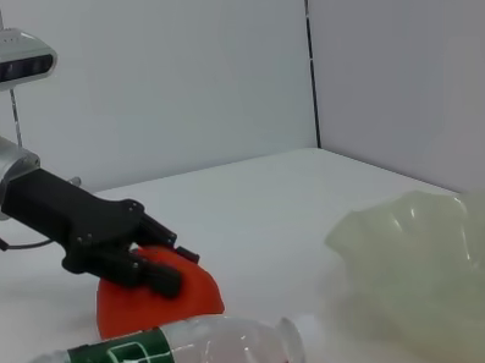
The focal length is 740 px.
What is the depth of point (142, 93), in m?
0.94
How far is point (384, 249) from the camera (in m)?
0.55
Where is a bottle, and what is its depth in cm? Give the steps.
Position in the image: (213, 351)
Edge pixels: (54, 352), (303, 352)
Size in the image = 303 - 54 = 249 px
Physical size: about 14.5 cm
Distance from the camera = focal length * physical size / size in the image = 740 * 14.5 / 249 = 43.1 cm
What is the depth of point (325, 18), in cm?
94.6
